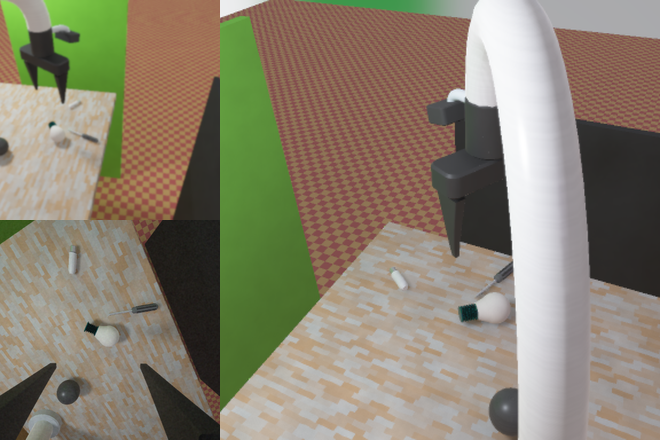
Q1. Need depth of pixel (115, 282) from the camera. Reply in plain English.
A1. 0.290 m or so.

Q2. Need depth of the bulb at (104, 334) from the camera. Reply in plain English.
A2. 0.275 m or so.

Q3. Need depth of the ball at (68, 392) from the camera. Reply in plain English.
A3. 0.300 m or so.

